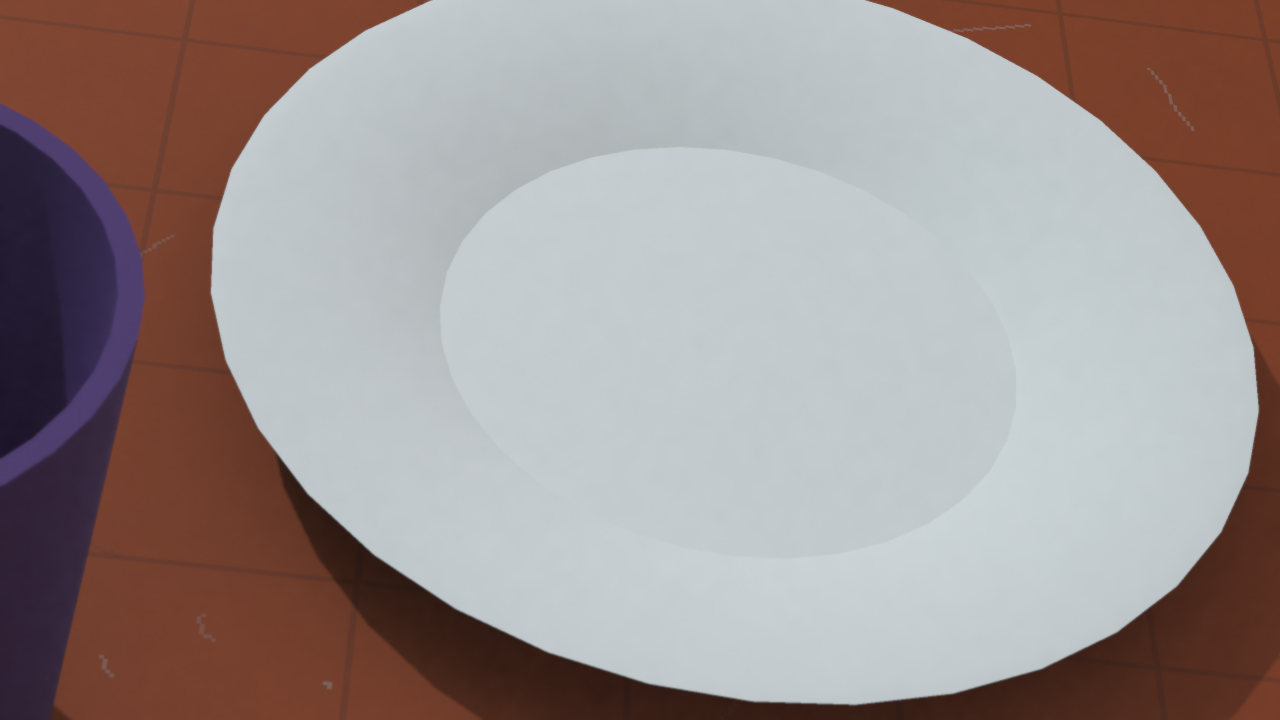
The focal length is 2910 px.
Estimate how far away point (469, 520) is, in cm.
41.1
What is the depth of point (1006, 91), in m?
0.496
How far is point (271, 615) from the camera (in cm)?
40.9
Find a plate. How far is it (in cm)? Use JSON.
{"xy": [735, 340], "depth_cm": 45.7}
